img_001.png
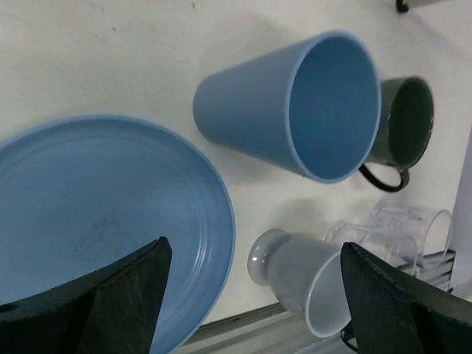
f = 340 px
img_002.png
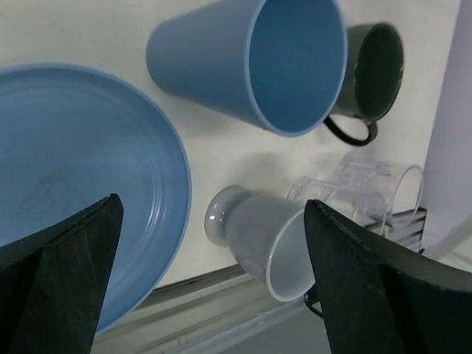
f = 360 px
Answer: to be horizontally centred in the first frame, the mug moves left.
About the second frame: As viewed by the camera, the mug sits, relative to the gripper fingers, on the right.
